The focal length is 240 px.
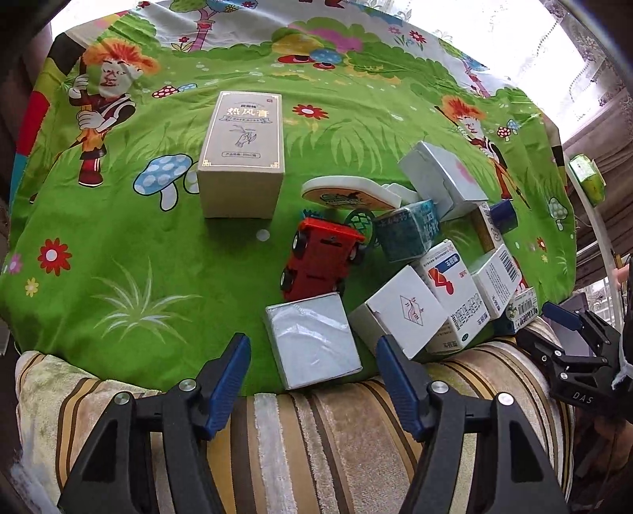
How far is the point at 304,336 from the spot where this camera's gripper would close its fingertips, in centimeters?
1.4

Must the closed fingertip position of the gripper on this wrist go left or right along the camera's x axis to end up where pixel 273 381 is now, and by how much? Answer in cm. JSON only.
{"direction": "left", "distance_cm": 2.3}

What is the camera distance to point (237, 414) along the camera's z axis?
0.102 m

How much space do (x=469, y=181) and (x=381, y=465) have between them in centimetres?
24.2

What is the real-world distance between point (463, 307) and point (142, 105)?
1.277ft

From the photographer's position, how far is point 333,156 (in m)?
0.212

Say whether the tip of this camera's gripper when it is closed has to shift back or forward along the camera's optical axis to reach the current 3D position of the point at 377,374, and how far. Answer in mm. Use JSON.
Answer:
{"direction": "forward", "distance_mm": 22}

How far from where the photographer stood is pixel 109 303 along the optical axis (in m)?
0.119

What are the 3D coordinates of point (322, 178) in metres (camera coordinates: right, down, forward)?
(0.006, -0.056, 0.136)

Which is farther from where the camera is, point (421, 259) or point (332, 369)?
point (421, 259)

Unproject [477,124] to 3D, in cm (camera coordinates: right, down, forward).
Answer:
(33.1, -29.9, 33.6)

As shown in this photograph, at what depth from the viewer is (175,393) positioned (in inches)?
2.65

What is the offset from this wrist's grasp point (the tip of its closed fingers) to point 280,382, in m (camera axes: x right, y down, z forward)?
(-0.019, 0.031, 0.006)

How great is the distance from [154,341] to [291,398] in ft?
0.297

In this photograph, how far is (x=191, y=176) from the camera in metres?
0.168

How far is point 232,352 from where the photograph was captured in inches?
3.80

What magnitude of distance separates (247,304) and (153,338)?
0.066 meters

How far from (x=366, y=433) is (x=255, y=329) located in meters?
0.088

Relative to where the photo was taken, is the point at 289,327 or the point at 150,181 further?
the point at 150,181

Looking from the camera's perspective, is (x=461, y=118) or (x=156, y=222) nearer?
(x=156, y=222)

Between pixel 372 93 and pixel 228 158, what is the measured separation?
301mm

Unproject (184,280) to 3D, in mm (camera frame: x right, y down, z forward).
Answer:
(-83, 5, 143)

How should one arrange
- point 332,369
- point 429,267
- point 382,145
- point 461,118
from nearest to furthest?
point 332,369 < point 429,267 < point 382,145 < point 461,118

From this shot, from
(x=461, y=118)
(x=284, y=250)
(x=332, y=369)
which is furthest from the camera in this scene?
(x=461, y=118)

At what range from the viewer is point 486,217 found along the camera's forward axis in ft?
0.697

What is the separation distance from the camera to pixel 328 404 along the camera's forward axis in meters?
0.114

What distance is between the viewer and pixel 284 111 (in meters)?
0.226
